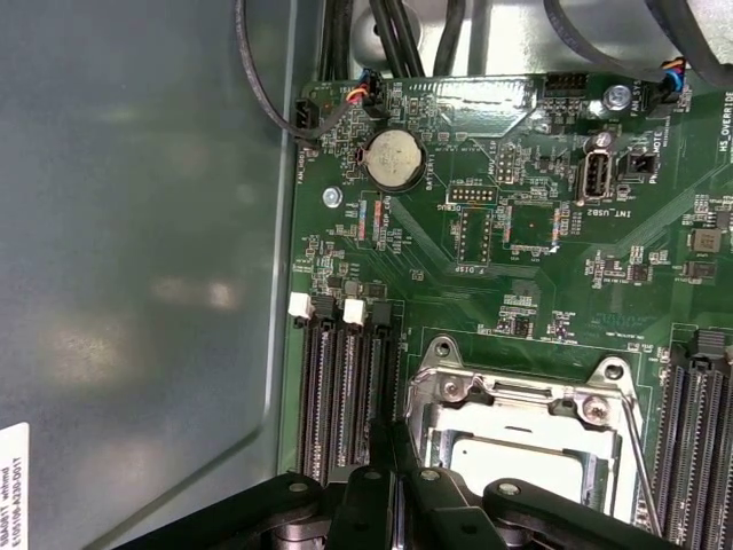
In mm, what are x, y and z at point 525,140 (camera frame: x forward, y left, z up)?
(152, -54, 48)

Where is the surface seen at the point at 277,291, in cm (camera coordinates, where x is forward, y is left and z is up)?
(17.6, 3.3, -0.3)

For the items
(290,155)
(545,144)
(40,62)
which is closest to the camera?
(40,62)

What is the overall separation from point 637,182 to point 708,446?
84 mm

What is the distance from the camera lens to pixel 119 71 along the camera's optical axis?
9.9cm

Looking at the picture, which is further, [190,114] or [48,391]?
[190,114]

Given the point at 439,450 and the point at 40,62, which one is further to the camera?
the point at 439,450

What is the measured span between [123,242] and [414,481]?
89 mm

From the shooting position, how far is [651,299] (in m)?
0.143

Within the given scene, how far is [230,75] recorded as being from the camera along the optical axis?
0.453 ft

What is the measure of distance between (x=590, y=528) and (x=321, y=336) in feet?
0.349

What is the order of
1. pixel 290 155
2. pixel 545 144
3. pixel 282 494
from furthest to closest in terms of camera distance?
1. pixel 290 155
2. pixel 545 144
3. pixel 282 494

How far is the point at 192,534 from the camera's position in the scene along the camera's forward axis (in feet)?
0.288

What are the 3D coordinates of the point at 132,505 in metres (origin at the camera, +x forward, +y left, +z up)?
(0.113, 0.058, -0.056)

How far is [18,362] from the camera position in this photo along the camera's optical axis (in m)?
0.083

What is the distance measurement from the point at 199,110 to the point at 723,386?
0.174 metres

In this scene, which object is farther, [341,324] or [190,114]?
[341,324]

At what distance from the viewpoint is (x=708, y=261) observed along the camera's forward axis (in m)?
0.138

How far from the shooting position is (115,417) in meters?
0.106

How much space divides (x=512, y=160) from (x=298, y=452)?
0.442ft

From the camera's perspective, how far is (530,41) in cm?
16.2

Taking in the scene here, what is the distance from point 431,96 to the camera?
0.160 meters
